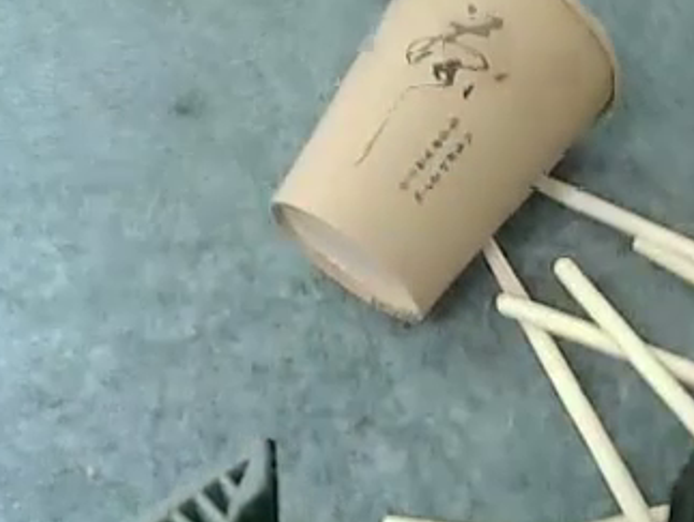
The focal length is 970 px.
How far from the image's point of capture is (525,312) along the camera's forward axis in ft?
0.834

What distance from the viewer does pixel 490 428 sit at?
0.251 meters

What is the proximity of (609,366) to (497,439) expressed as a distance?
0.116ft

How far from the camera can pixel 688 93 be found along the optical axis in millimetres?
285

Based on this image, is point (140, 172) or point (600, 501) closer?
point (600, 501)

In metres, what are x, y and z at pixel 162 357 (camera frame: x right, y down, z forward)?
(-0.054, 0.028, 0.283)

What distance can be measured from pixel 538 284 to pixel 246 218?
93 mm

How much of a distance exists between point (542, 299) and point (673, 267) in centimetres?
3.5

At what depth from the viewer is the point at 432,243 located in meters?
0.236

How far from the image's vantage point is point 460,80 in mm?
236

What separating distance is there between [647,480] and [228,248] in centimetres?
13.9

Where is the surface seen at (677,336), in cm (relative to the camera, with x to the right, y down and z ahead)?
(8.7, 2.0, 25.1)

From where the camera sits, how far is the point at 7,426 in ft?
0.928

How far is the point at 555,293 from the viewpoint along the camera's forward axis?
0.264 m

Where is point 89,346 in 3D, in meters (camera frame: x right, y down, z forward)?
(-0.077, 0.026, 0.290)

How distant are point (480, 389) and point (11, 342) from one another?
0.144m

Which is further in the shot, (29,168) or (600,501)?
(29,168)

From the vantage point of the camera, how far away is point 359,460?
254mm

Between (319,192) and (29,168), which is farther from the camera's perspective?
(29,168)

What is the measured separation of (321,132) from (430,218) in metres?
0.037

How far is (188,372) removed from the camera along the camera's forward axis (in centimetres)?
27.9
